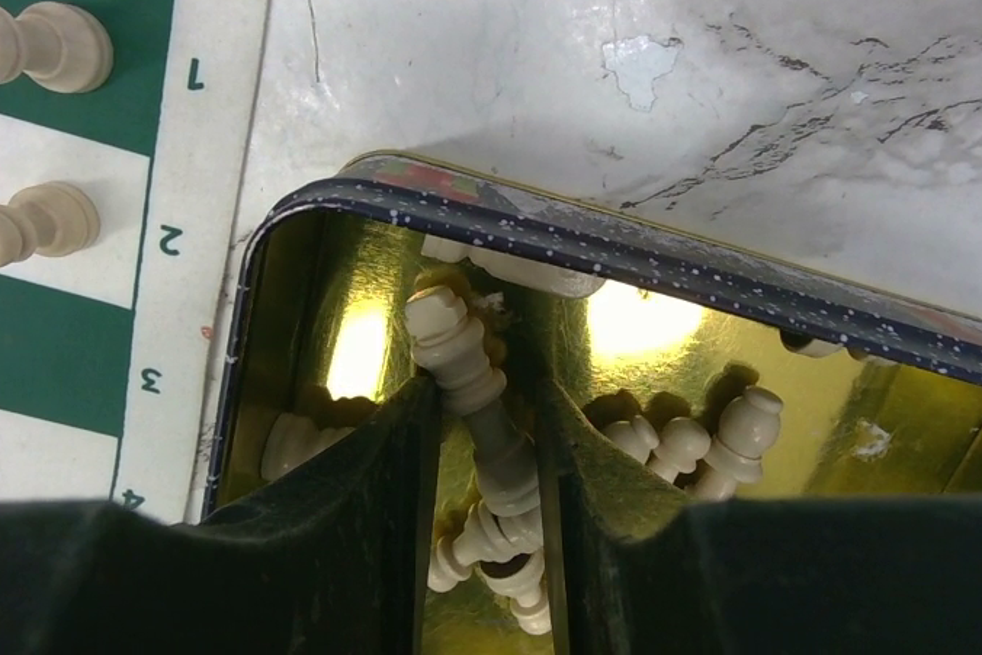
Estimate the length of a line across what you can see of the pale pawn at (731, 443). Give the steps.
Actual span ≈ 1.1 cm
Opposite edges: (715, 437), (761, 455)
Span in pixels = √((761 − 715)² + (455 − 437)²) = 49 px
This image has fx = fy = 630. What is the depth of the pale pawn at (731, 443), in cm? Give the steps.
Distance = focal length × actual span ÷ span in pixels = 630 × 1.1 ÷ 49 = 14.1 cm
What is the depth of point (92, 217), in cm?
13.9
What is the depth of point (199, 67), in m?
0.131
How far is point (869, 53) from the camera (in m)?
0.132
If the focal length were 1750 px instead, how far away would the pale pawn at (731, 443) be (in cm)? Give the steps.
Distance = focal length × actual span ÷ span in pixels = 1750 × 1.1 ÷ 49 = 39.3 cm
